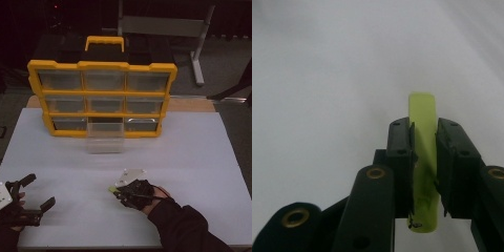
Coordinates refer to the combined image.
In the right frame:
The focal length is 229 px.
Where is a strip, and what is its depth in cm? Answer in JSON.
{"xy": [422, 157], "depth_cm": 8.9}
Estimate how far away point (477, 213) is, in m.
0.072
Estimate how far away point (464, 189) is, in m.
0.075
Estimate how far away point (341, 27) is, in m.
0.185
